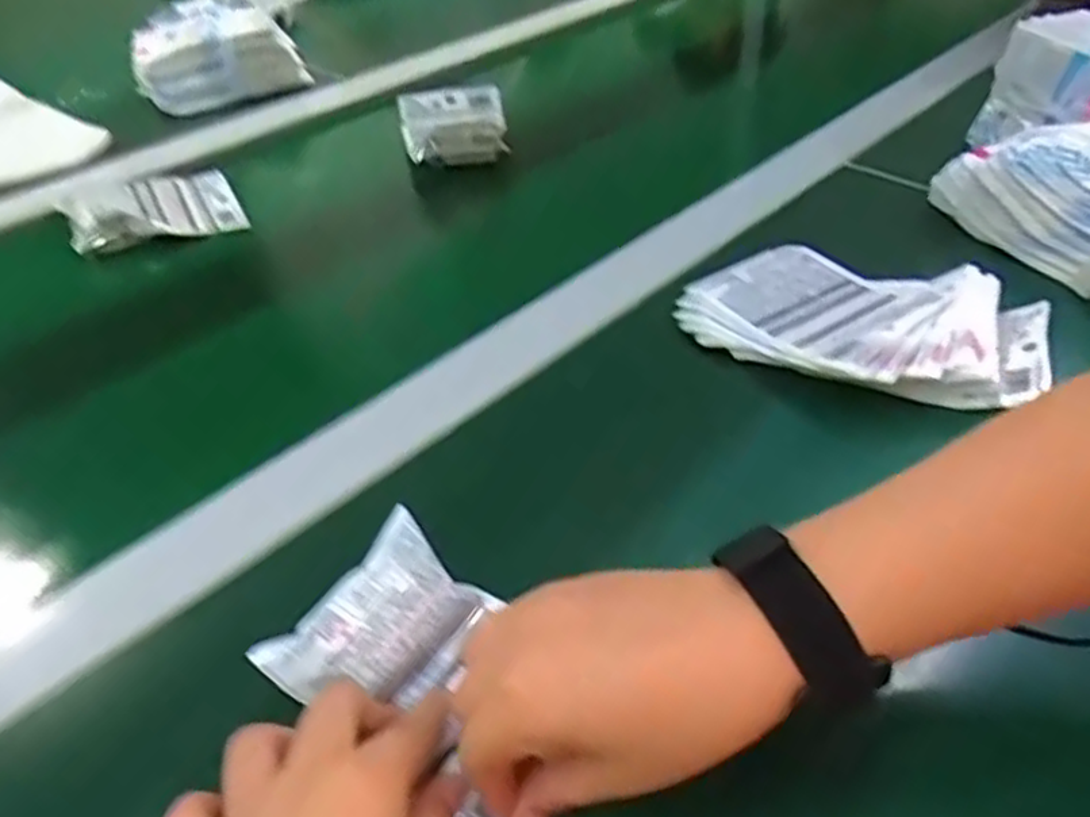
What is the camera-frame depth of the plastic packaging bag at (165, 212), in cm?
71.6
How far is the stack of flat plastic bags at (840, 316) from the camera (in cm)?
53.7
